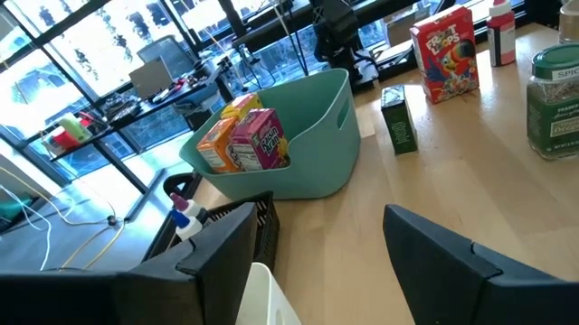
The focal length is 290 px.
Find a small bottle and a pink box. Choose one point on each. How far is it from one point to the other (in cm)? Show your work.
Small bottle: at (501, 19), depth ≈ 43.8 cm
Pink box: at (258, 141), depth ≈ 41.7 cm
Difference in the image plane ≈ 41.0 cm
Depth difference = 43.8 − 41.7 = 2.1 cm
Total distance = √(difference in the image plane² + depth difference²) = √(41.0² + 2.1²) = 41.1 cm
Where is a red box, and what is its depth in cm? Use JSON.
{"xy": [443, 34], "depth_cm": 41.6}
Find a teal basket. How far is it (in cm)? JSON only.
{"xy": [310, 100], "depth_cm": 50.4}
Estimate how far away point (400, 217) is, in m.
0.091
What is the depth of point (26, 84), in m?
3.385
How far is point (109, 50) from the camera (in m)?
3.195
